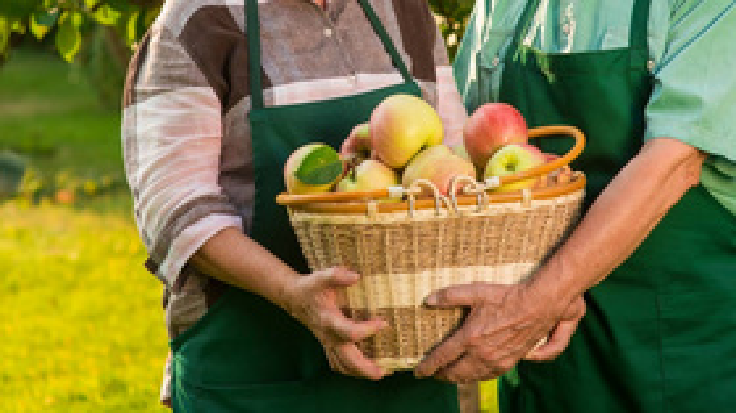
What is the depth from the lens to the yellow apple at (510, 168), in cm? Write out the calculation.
Opposite edges: (485, 163), (545, 163)
Actual size across the line of sight ≈ 8.5 cm
Size in pixels = 545 - 485 = 60 px
Focal length ≈ 1440 px
Depth = focal length * actual size / size in pixels = 1440 * 8.5 / 60 = 204.0 cm
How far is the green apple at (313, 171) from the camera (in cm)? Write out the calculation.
Opposite edges: (283, 168), (343, 168)
Actual size across the line of sight ≈ 8.4 cm
Size in pixels = 343 - 283 = 60 px
Depth = focal length * actual size / size in pixels = 1440 * 8.4 / 60 = 201.6 cm
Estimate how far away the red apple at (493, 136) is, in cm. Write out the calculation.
Opposite edges: (465, 149), (521, 114)
Actual size across the line of sight ≈ 9.8 cm
Size in pixels = sqrt((521 - 465)^2 + (149 - 114)^2) = 66 px
Depth = focal length * actual size / size in pixels = 1440 * 9.8 / 66 = 213.8 cm
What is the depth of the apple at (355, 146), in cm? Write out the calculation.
Opposite edges: (354, 126), (354, 163)
Actual size across the line of sight ≈ 5.7 cm
Size in pixels = 163 - 126 = 37 px
Depth = focal length * actual size / size in pixels = 1440 * 5.7 / 37 = 221.8 cm
